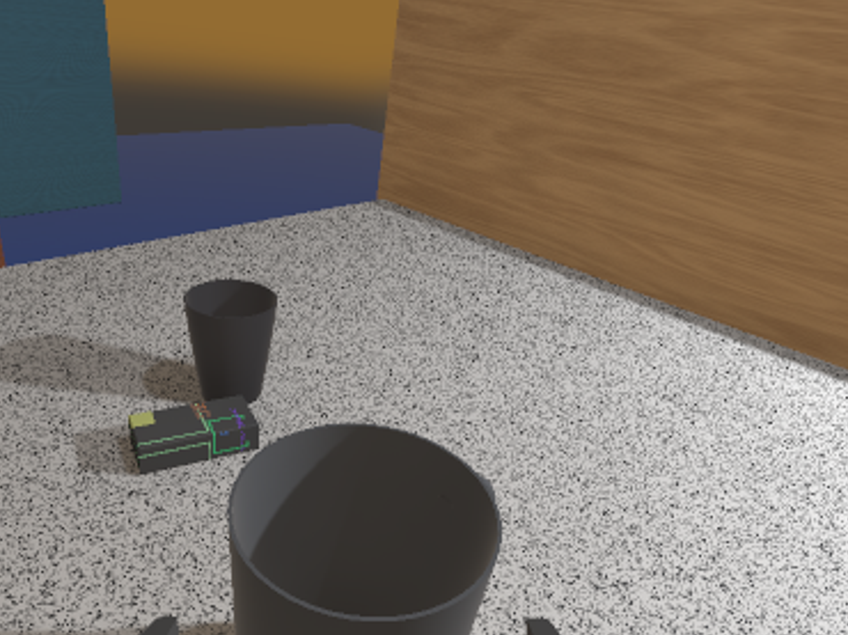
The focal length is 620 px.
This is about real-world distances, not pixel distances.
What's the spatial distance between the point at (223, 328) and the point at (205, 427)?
2.3 inches
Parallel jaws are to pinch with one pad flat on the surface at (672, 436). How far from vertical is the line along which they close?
0°
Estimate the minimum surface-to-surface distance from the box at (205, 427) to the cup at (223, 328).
0.4 inches
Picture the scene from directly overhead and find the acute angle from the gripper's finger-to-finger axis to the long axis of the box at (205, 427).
29°
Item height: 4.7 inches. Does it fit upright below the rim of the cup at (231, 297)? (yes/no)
No
